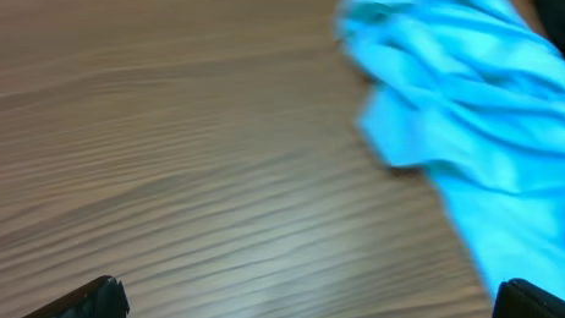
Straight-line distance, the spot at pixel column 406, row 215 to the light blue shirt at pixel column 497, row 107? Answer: 0.100 meters
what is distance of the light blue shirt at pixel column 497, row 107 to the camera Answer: 0.269 meters
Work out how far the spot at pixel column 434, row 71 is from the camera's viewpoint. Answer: 0.288 meters
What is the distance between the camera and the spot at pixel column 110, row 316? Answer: 0.092 meters
